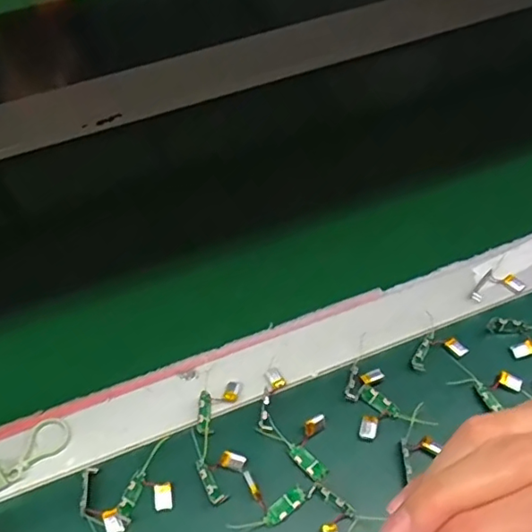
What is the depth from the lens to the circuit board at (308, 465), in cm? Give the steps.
Edges: (290, 446), (324, 478)
Real size parallel to the image plane ~ 2.9 cm
Apparent size = sqrt((324 - 290)**2 + (478 - 446)**2) = 47 px
Focal length ~ 560 px
Distance = focal length * real size / apparent size = 560 * 2.9 / 47 = 34.6 cm
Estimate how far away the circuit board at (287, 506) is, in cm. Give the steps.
Edges: (264, 523), (303, 490)
Real size parallel to the image plane ~ 3.0 cm
Apparent size = sqrt((303 - 264)**2 + (523 - 490)**2) = 51 px
Distance = focal length * real size / apparent size = 560 * 3.0 / 51 = 32.9 cm
